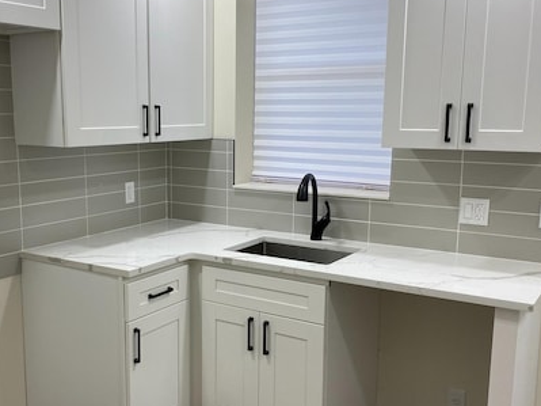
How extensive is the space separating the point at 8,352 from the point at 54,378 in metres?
0.24

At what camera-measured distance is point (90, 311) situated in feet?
8.59

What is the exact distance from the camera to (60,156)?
2940 mm

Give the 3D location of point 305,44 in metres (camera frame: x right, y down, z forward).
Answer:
(0.17, -0.80, 3.32)

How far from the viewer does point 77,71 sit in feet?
8.52

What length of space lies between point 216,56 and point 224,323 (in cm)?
141

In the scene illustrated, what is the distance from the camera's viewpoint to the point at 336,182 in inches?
131

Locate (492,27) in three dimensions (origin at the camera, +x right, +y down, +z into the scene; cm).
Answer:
(80, -63, 243)

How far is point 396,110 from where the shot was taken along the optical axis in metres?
2.63

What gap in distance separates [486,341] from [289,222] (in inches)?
41.5

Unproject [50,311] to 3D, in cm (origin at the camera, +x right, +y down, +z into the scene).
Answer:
(-96, 48, 275)

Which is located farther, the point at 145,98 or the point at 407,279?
the point at 145,98

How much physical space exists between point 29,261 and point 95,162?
620 mm

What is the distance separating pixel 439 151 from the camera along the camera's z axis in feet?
9.48

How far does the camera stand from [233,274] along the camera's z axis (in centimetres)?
278

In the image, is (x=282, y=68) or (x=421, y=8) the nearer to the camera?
(x=421, y=8)

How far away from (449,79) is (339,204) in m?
0.84

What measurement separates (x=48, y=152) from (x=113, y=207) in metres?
0.51

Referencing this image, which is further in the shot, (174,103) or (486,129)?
(174,103)

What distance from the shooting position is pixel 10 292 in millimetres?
2768

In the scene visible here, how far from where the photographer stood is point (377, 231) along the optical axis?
3062 millimetres
